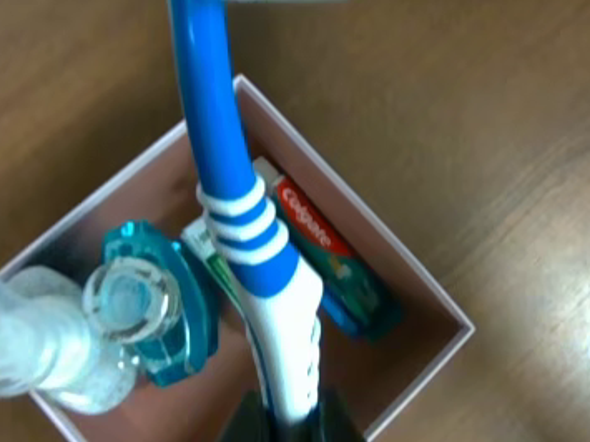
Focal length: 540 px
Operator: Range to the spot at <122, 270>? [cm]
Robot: 20.1 cm
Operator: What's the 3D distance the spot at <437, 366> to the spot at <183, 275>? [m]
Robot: 0.141 m
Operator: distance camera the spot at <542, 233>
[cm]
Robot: 39.9 cm
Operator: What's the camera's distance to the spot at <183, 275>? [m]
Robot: 0.249 m
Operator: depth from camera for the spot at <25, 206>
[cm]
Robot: 37.3 cm
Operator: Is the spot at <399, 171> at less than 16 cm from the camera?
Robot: No
